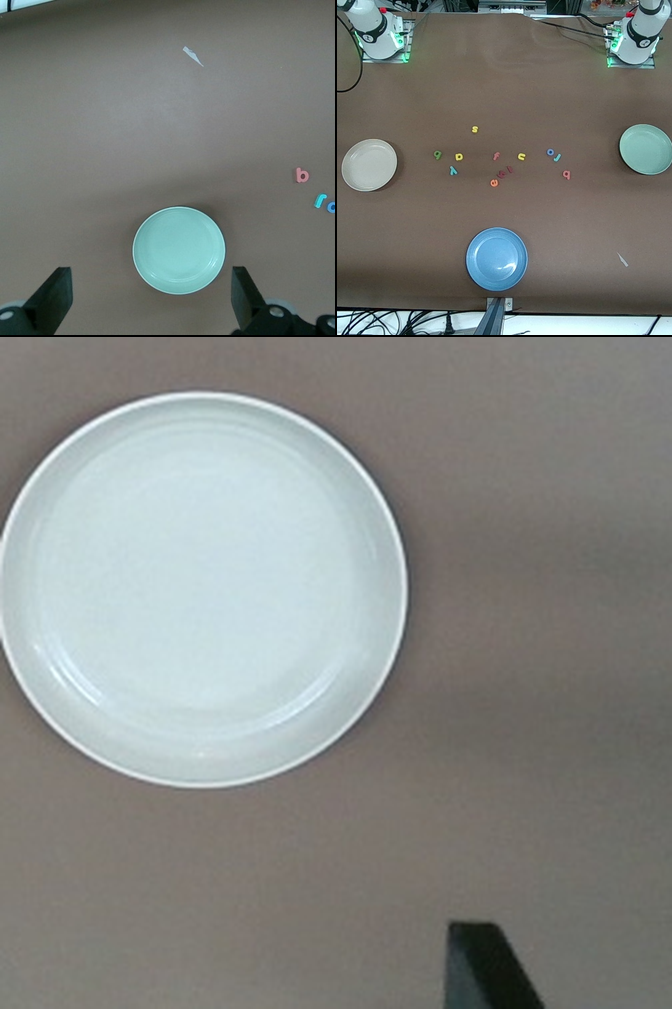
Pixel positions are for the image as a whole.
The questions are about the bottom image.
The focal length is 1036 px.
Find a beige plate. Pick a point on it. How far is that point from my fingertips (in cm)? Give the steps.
Where the fingertips would meet: at (152, 944), depth ≈ 16.4 cm
Beige plate: at (201, 589), depth ≈ 51.8 cm
Forward = object depth - fingertip depth = 51.8 - 16.4 = 35.4 cm
Right of the fingertips ≈ 0.1 cm
Down from the fingertips ≈ -4.9 cm
Distance = √(forward² + right² + down²) = √(35.4² + 0.1² + (-4.9)²) = 35.7 cm
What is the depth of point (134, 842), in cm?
55.9
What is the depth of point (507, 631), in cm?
52.7
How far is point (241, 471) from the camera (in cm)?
50.0
